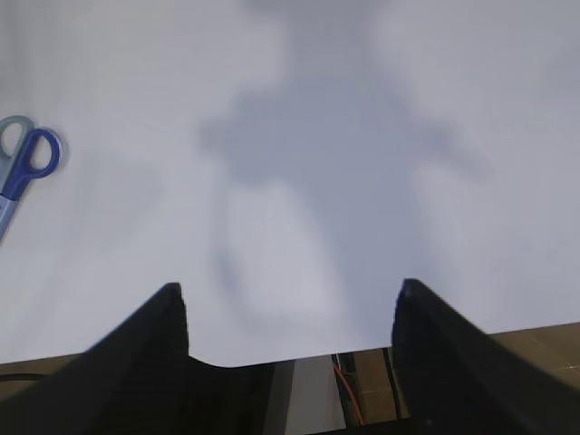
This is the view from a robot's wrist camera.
Prompt: What's the sideways correction so the jaws line up with the blue scissors seen at (23,167)? Measure in centimetres.
Response: Left 18.1 centimetres.

Prompt: What forward advance puts the fingertips level with the blue scissors seen at (23,167)? Measure in centimetres.
Response: 20.0 centimetres.

